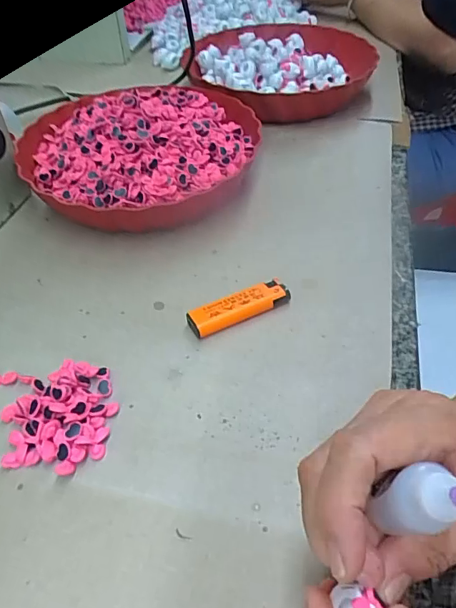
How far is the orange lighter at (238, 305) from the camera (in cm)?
36.3
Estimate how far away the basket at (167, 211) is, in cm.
46.8
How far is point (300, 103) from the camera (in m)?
0.587
